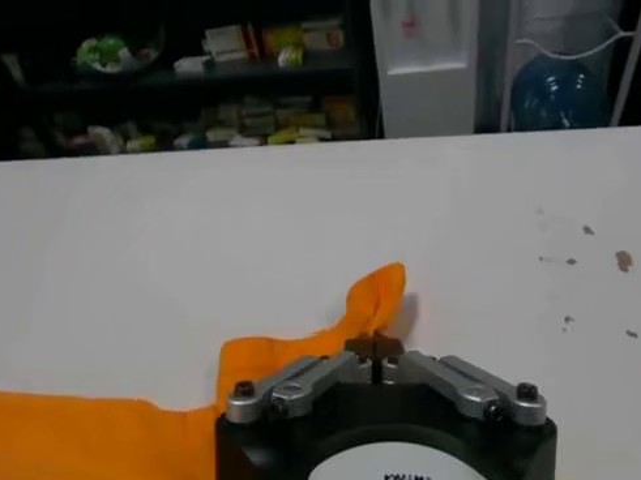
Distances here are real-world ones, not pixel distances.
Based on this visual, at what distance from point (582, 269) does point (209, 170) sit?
327 mm

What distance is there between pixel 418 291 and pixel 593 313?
97mm

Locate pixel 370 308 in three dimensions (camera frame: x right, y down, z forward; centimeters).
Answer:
(3.0, 4.2, 25.8)

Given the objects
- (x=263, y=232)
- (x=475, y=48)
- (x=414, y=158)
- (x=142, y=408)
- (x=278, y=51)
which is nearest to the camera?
(x=142, y=408)

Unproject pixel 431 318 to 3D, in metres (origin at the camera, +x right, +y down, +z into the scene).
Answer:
(0.065, 0.046, 0.245)

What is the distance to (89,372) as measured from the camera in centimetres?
27.0

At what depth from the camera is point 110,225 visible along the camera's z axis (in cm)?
38.5

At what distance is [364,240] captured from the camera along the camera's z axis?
30.3cm

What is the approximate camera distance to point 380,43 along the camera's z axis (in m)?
1.26

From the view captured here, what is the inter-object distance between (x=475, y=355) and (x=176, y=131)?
1.96 metres

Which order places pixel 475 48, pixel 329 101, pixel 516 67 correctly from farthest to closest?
pixel 329 101, pixel 516 67, pixel 475 48

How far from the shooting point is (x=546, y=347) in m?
0.22

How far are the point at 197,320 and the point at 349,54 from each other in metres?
1.39

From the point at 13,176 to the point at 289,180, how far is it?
33.2 cm

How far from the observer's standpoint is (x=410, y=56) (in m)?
1.27

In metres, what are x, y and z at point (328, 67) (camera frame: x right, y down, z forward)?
(0.028, -0.573, 1.419)

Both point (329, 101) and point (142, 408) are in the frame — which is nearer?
point (142, 408)

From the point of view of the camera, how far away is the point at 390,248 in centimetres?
29.2

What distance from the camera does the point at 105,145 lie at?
6.368ft

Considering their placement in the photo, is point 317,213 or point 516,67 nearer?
point 317,213

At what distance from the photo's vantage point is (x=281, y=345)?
0.26 metres

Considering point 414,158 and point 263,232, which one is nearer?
point 263,232

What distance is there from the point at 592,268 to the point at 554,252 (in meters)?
0.02
